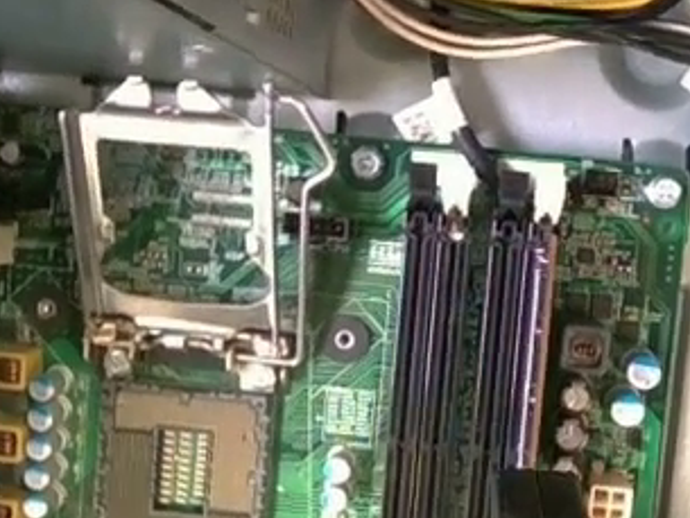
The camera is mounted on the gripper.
Of the point at (157, 209) and the point at (283, 3), the more remote from the camera is the point at (157, 209).
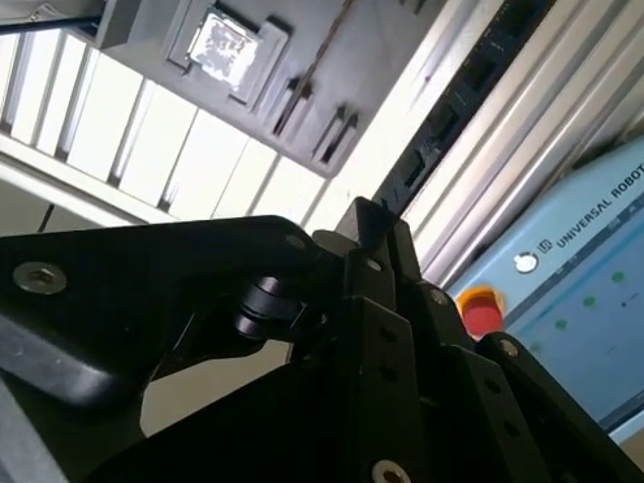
Of the point at (0, 246) and the ram located at (475, 76), the more remote from the camera is the ram located at (475, 76).
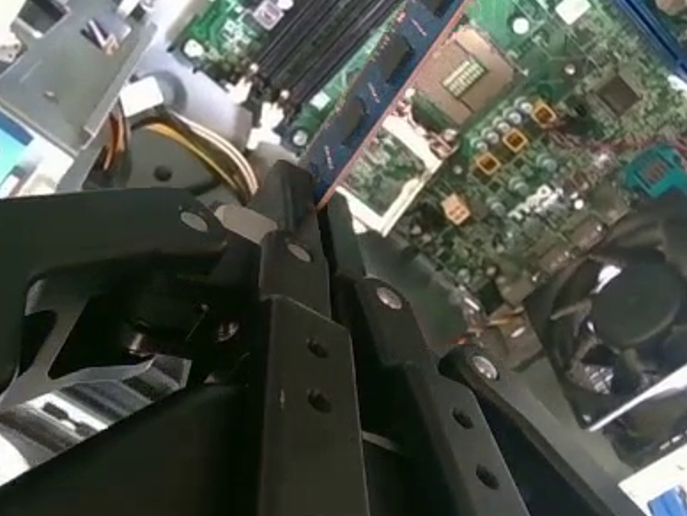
Of the ram located at (431, 11) and the fan located at (648, 304), the more remote from the camera is the fan.
